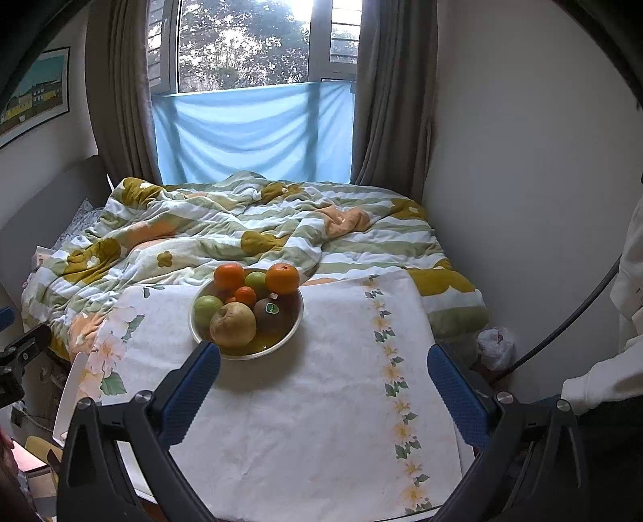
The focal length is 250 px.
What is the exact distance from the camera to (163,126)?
1.151 meters

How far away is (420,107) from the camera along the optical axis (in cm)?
107.3

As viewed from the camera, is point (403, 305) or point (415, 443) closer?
point (415, 443)

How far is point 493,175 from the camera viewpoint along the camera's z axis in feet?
2.317

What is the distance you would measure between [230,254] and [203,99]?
1.130 meters

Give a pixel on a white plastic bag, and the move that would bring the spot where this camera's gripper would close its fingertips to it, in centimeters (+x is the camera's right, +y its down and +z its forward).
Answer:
(496, 347), offset (58.9, 21.2, 52.6)

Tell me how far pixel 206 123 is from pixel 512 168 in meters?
1.628

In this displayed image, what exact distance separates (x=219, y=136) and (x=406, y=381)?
1613mm

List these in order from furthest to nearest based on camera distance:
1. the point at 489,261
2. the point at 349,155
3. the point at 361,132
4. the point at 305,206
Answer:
the point at 349,155
the point at 361,132
the point at 305,206
the point at 489,261

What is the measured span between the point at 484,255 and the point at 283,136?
128.6cm

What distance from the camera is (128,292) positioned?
439 mm

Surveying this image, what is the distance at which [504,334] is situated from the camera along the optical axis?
0.667 meters

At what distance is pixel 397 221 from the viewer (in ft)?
3.394

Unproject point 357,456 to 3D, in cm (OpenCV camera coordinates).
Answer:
(4.5, 23.8, 25.5)

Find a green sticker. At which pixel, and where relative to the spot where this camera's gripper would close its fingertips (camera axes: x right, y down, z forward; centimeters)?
(271,308), offset (-8.1, 1.6, 25.0)

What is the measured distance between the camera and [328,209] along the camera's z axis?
3.321 feet

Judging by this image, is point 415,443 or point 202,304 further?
point 202,304

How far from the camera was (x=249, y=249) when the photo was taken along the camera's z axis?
82.3cm

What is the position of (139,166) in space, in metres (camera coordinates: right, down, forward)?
(-1.174, -0.695, 1.144)
